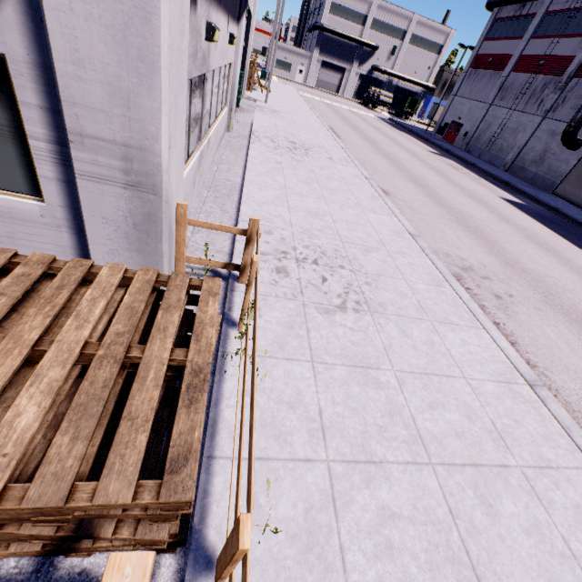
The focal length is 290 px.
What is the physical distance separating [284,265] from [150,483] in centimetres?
437

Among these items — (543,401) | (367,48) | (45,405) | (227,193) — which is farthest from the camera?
(367,48)

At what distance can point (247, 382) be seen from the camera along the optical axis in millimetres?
3484

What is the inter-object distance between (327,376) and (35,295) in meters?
3.21

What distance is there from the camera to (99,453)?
6.96 ft

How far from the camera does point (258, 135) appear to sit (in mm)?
13508

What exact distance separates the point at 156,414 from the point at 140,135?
2727 mm

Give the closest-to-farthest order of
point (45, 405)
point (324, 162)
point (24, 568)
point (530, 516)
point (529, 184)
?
point (45, 405), point (24, 568), point (530, 516), point (324, 162), point (529, 184)

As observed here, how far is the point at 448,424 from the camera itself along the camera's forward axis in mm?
3775

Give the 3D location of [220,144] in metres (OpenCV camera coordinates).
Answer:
(-2.68, -5.59, 11.08)

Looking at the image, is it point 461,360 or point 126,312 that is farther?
point 461,360

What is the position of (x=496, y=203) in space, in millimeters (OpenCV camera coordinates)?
(12099, -5155, 17094)

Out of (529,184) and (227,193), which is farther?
(529,184)

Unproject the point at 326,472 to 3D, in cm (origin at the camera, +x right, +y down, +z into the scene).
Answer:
(35, 183, 293)

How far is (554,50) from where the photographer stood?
26406 mm

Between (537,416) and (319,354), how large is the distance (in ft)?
11.1

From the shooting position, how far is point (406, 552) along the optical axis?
259 cm

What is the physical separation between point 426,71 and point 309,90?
26666mm

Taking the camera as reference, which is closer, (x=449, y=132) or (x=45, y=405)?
(x=45, y=405)

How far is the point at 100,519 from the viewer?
5.63ft

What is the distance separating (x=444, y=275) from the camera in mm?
7105

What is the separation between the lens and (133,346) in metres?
2.18

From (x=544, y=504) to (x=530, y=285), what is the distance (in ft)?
24.7
